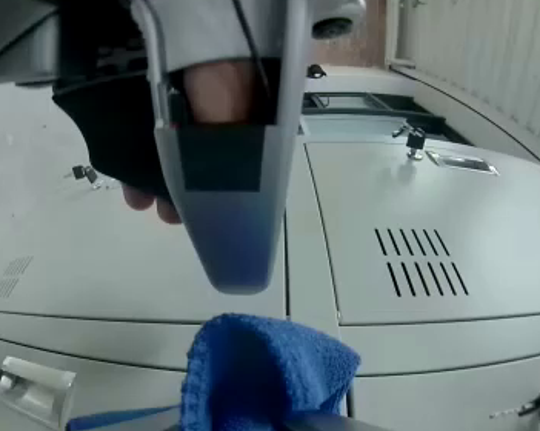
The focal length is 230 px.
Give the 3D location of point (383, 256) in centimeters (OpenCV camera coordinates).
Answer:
(8.7, 2.8, 16.9)

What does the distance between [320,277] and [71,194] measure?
393mm

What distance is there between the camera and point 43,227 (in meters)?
0.255

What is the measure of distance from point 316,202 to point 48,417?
28.3cm

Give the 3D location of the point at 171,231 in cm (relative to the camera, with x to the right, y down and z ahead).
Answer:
(-9.2, 1.2, 20.8)

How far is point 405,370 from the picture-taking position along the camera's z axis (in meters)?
0.104

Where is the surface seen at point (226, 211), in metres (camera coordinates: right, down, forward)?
(-0.011, -0.001, 0.062)

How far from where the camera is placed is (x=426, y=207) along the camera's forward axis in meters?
0.216

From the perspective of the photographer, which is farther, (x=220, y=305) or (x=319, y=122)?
(x=319, y=122)

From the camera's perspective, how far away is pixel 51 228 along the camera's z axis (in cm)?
24.8

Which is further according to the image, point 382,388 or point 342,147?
point 342,147

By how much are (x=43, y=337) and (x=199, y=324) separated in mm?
149

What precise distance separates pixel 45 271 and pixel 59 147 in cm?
31.9

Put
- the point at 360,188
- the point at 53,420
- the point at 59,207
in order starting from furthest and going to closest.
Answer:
the point at 59,207
the point at 360,188
the point at 53,420

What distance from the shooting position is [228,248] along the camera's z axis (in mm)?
72

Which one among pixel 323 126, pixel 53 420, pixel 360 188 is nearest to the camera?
pixel 53 420

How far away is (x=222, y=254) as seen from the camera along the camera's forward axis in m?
0.074

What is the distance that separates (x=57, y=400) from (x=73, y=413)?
0.019m

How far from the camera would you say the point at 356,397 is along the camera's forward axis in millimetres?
94

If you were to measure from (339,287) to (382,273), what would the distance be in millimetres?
35

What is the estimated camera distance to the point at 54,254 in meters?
0.205

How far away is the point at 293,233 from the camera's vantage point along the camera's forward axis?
0.633ft

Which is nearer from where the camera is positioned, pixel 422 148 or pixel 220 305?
pixel 220 305
